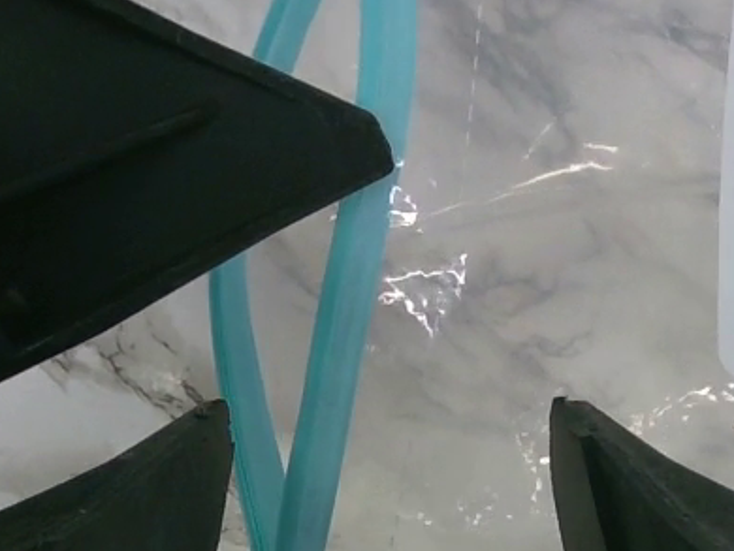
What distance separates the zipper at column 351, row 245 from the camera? 6.0 inches
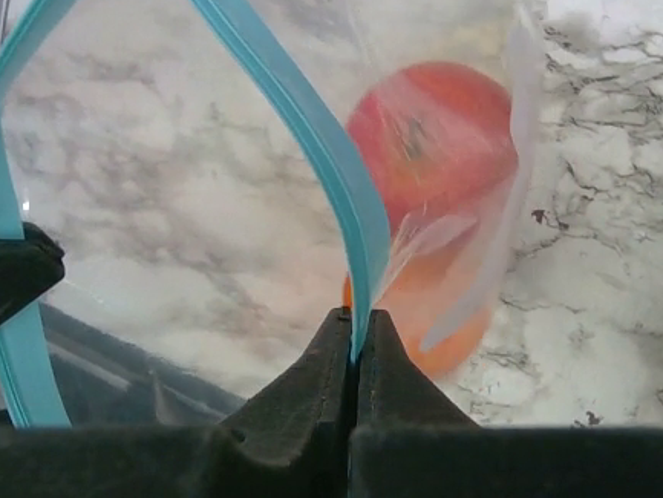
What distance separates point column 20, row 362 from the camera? 6.5 inches
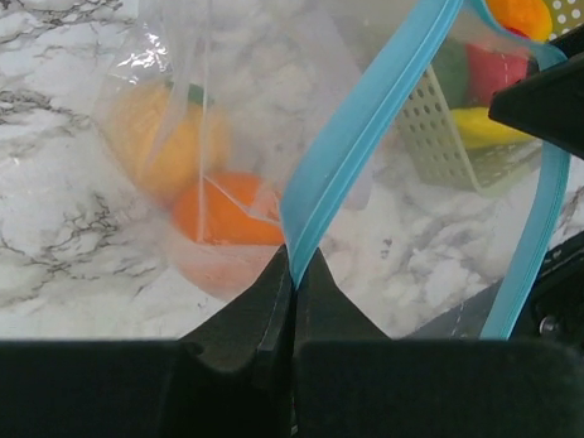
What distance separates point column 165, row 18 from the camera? 14.4 inches
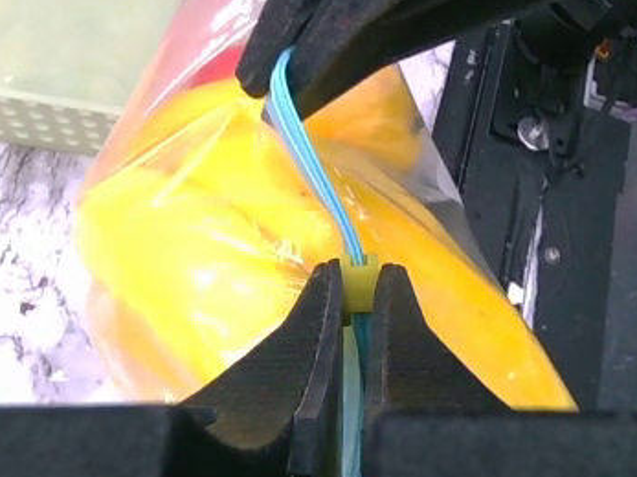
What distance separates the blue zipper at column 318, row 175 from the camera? 6.0 inches
